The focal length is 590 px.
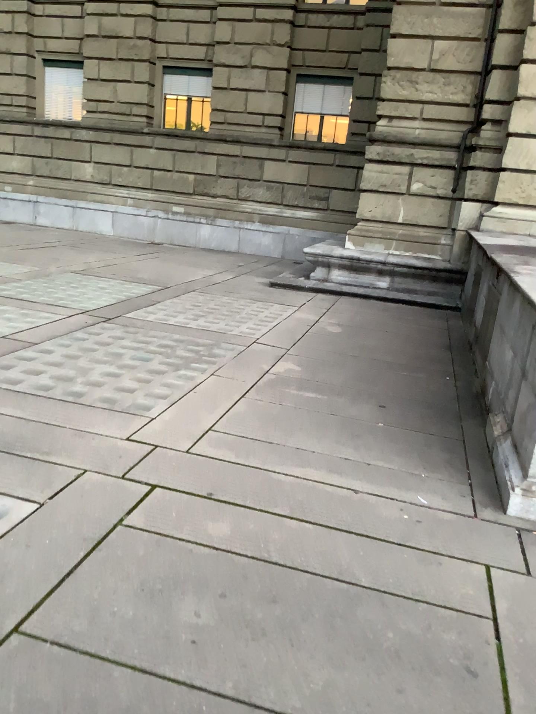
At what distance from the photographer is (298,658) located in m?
2.10

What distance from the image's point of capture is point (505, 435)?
4133mm

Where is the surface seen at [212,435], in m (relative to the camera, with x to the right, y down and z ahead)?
(-0.36, 0.56, 3.88)

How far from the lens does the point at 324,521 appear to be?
300 cm

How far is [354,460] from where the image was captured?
374cm

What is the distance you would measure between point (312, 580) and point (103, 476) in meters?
1.29

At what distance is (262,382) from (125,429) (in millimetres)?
1477

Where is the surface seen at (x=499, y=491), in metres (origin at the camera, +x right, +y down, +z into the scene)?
(1.38, 0.84, 3.51)

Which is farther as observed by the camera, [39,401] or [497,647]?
[39,401]

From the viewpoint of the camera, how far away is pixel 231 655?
2.08 m

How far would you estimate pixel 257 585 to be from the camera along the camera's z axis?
246 centimetres

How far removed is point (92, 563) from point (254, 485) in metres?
1.06

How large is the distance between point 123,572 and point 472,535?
1733 millimetres

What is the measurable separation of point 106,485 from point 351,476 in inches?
55.4

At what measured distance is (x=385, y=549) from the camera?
2814mm

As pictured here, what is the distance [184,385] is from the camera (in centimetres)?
474

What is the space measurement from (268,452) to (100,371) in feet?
6.01

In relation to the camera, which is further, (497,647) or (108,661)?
(497,647)

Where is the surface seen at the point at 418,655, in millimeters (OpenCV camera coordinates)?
(556, 1123, 2168)

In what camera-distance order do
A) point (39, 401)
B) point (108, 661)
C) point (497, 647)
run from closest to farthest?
point (108, 661), point (497, 647), point (39, 401)

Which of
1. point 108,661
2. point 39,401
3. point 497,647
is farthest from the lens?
point 39,401

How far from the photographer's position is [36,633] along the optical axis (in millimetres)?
2074
